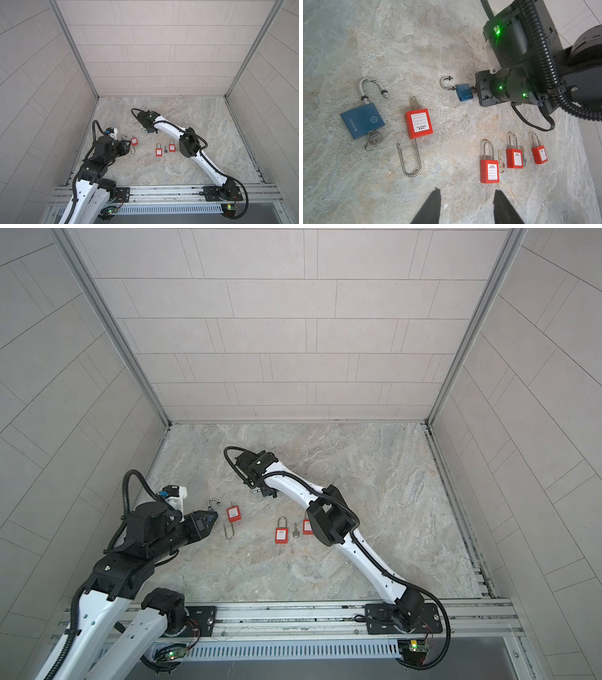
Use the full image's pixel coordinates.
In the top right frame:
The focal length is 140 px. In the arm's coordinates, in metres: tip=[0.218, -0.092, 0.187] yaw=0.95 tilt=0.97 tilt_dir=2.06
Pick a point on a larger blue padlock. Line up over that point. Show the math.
Larger blue padlock: at (363, 120)
Where the gripper would land: (402, 184)
Offset right in the picture ~ -0.072 m
Offset up in the picture ~ 0.084 m
Picture right, in the arm's axes = (cos(yaw), sin(yaw)) = (cos(0.95), sin(0.95)) = (0.582, 0.813)
Picture up, in the arm's axes = (-sin(yaw), cos(yaw)) = (-0.813, 0.582)
Move = offset right * picture right + offset up * picture up = -0.072 * (0.582, 0.813) + 0.084 * (-0.813, 0.582) = (-0.110, -0.010) m
Target = tip + move = (0.218, -0.092) + (-0.110, -0.010) = (0.108, -0.102) m
Length of the move = sqrt((-0.110)**2 + (-0.010)**2) = 0.110 m
Lined up before the move (within 0.02 m)? 0.110 >= 0.02, so no
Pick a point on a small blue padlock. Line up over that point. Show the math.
Small blue padlock: at (463, 92)
Where the gripper would land: (402, 184)
Offset right in the picture ~ 0.104 m
Offset up in the picture ~ 0.180 m
Picture right, in the arm's axes = (cos(yaw), sin(yaw)) = (cos(0.95), sin(0.95)) = (0.582, 0.813)
Picture up, in the arm's axes = (-sin(yaw), cos(yaw)) = (-0.813, 0.582)
Move = offset right * picture right + offset up * picture up = 0.104 * (0.582, 0.813) + 0.180 * (-0.813, 0.582) = (-0.086, 0.189) m
Target = tip + move = (0.218, -0.092) + (-0.086, 0.189) = (0.132, 0.097) m
Length of the move = sqrt((-0.086)**2 + 0.189**2) = 0.208 m
Lined up before the move (within 0.02 m)? 0.208 >= 0.02, so no
